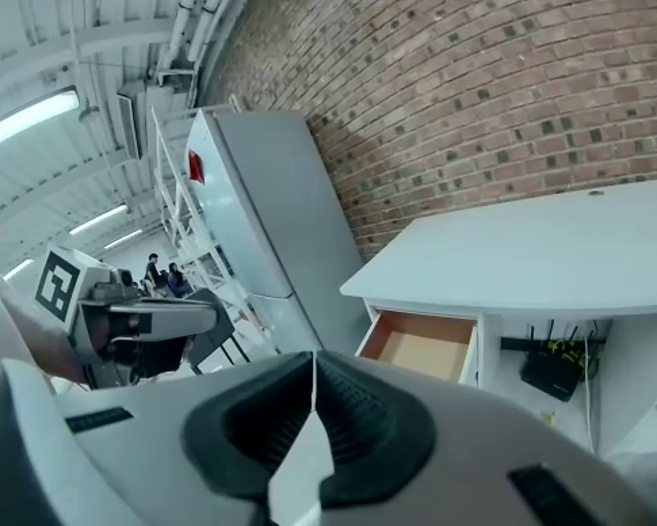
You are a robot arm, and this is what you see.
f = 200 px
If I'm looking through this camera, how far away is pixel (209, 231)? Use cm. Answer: 113.1 cm from the camera.
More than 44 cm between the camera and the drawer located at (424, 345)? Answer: yes
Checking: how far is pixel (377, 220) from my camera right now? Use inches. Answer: About 43.8 in from the camera.
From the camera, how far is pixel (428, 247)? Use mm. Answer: Depth: 622 mm.
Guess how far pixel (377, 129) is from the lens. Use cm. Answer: That's 84.9 cm.
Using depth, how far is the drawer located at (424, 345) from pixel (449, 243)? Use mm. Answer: Roughly 321 mm in a straight line.
